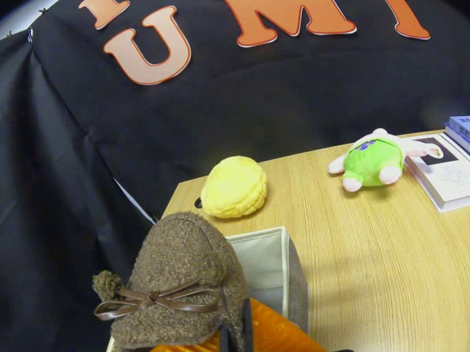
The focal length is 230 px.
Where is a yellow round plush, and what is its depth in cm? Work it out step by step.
Location: (235, 188)
Opposite edges: (203, 187), (266, 187)
Size in the image = 266 − 203 = 63 px
Real size ≈ 13.9 cm
Distance = focal length × real size / size in the image = 230 × 13.9 / 63 = 50.7 cm
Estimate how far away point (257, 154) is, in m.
0.794
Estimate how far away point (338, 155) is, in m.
0.578
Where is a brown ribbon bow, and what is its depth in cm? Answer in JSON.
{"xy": [164, 297], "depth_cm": 11.6}
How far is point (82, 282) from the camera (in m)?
0.671
